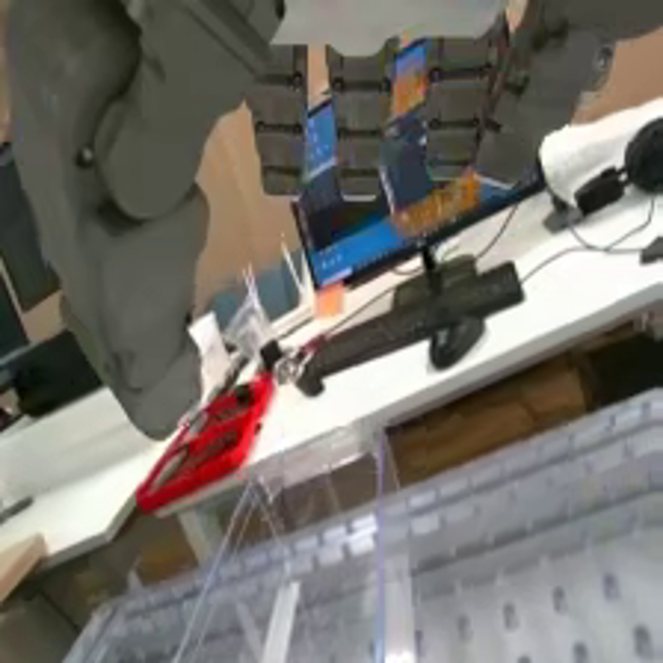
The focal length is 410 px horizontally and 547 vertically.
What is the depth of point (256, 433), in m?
0.738
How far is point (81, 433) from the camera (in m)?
1.002
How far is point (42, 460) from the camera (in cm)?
103.8
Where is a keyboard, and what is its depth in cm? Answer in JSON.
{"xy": [498, 288], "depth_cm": 72.1}
